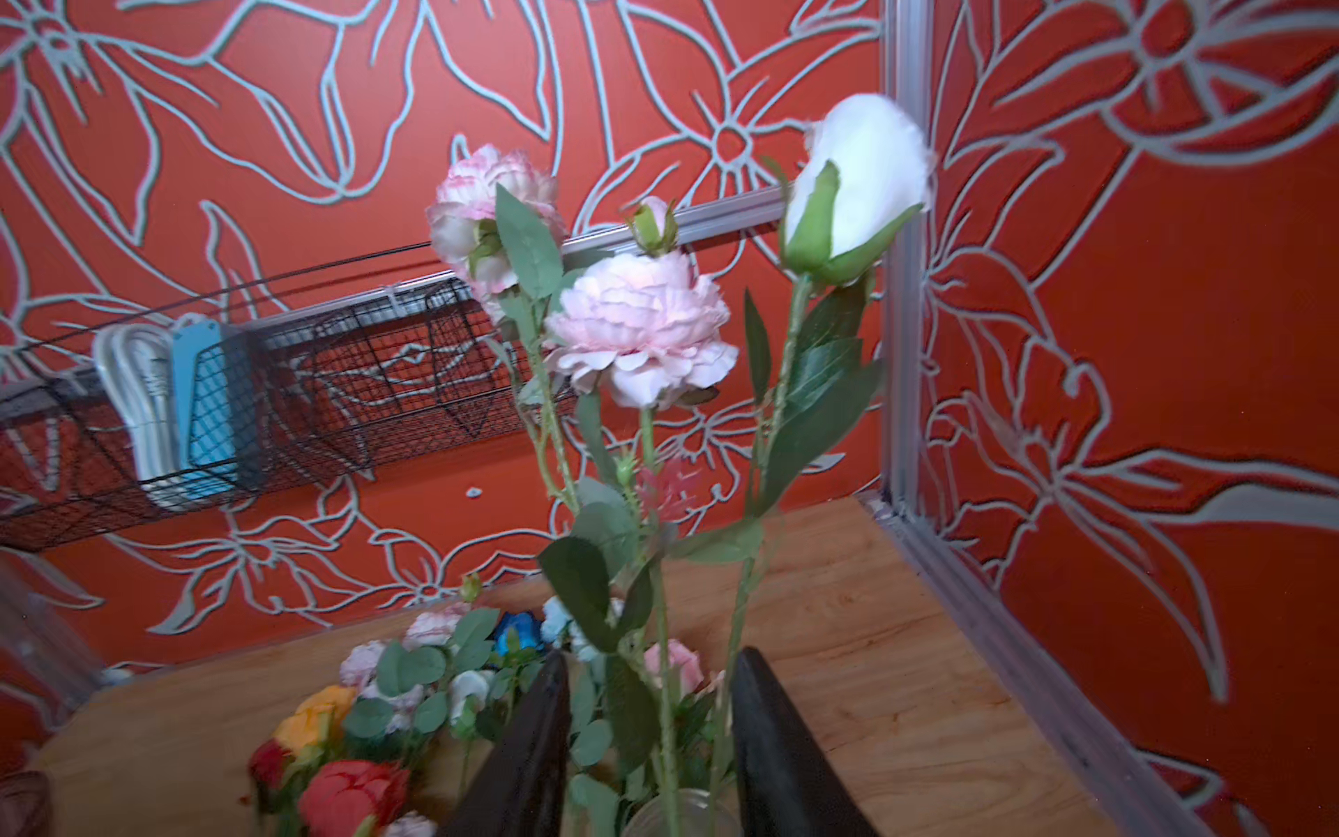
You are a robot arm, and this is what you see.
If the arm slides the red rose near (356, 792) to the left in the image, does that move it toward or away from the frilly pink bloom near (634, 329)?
away from
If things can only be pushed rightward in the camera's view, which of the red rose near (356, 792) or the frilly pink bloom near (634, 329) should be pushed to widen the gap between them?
the frilly pink bloom
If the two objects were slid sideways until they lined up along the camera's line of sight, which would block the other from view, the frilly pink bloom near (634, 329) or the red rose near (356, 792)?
the frilly pink bloom
